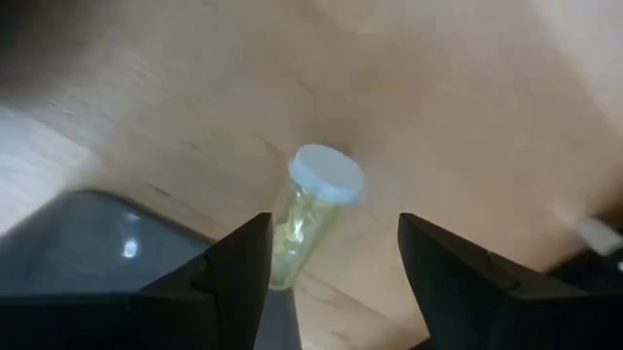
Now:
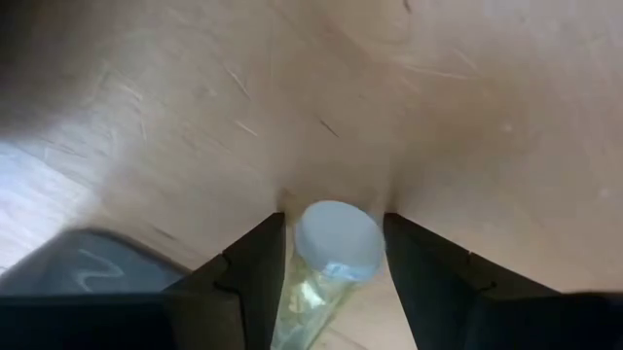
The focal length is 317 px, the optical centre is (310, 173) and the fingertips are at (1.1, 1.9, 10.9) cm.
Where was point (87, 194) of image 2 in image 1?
[87, 156]
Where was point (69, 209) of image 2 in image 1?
[69, 170]
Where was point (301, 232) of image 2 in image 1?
[295, 166]
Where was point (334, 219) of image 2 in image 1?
[321, 157]
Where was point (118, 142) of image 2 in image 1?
[120, 105]
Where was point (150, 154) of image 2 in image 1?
[150, 115]
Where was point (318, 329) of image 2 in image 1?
[305, 255]
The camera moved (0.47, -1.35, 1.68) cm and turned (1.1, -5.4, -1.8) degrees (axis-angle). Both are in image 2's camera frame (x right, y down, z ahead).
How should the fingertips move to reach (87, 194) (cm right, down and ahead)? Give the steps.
Same point in image 1: (87, 156)
Lens distortion: small
Without the rotation = (87, 156) rotated by (-1.1, 5.4, 1.8) degrees = (130, 157)
Disparity in x = 130 - 87 = 43 px
Pixels from centre = 130 - 310 = -180 px
Depth = (focal length * move right - pixels from centre * move ahead) / disparity = (317 * 0.47 - (-180) * 1.68) / 43 = (148.99 - (-302.4)) / 43 = 451.39 / 43 = 10.5 cm
Right of the camera = (x - centre x) * depth / focal length = (87 - 310) * 10.5 / 317 = -7.4 cm
Down from the camera = (y - centre y) * depth / focal length = (194 - 173) * 10.5 / 317 = 0.7 cm
From the fingertips = (right, down, depth) - fingertips = (-7.4, 0.7, 10.5) - (1.1, 1.9, 10.9) = (-8.5, -1.2, -0.4) cm
Would closing now pinch that exact spot? no
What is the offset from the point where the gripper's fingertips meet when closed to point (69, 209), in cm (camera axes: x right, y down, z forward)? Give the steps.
Same point in image 1: (69, 170)
Lens distortion: small
Without the rotation = (69, 170) rotated by (-1.1, 5.4, 1.8) degrees = (113, 169)
Disparity in x = 113 - 69 = 44 px
Pixels from centre = 113 - 310 = -197 px
Depth = (focal length * move right - pixels from centre * move ahead) / disparity = (317 * 0.47 - (-197) * 1.68) / 44 = (148.99 - (-330.96)) / 44 = 479.95 / 44 = 10.9 cm
Right of the camera = (x - centre x) * depth / focal length = (69 - 310) * 10.9 / 317 = -8.3 cm
Down from the camera = (y - centre y) * depth / focal length = (209 - 173) * 10.9 / 317 = 1.2 cm
From the fingertips = (right, down, depth) - fingertips = (-8.3, 1.2, 10.9) - (1.1, 1.9, 10.9) = (-9.4, -0.7, 0.0) cm
Would closing now pinch that exact spot? no
